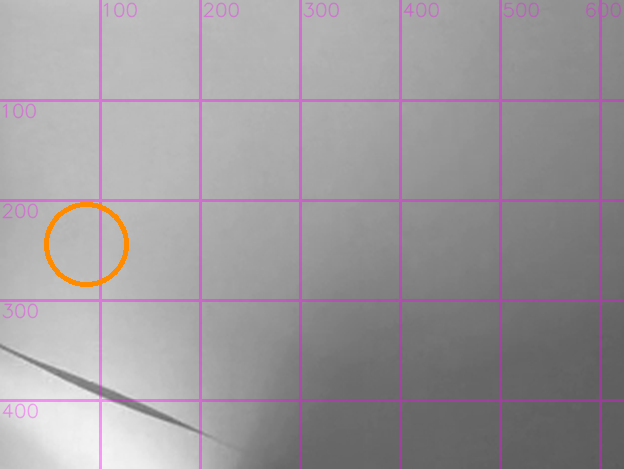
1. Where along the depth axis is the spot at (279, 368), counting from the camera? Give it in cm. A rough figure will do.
From where the picture was taken, the spot at (279, 368) is about 7 cm away.
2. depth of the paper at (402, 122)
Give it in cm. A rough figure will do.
The distance between the camera and the paper at (402, 122) comes out to 6 cm.
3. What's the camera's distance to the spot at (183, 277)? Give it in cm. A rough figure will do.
Judging by eye, the spot at (183, 277) is 8 cm from the camera.
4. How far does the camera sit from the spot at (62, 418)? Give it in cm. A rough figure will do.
The distance between the lens and the spot at (62, 418) is 10 cm.
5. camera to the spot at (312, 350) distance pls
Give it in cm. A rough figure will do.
Along the camera's viewing axis, the spot at (312, 350) is 7 cm out.
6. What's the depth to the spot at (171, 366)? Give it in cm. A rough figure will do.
Judging by eye, the spot at (171, 366) is 8 cm from the camera.
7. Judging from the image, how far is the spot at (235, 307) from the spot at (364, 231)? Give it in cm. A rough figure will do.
distance from the spot at (235, 307) to the spot at (364, 231) is roughly 2 cm
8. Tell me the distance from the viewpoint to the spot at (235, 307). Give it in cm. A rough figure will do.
Along the camera's viewing axis, the spot at (235, 307) is 8 cm out.
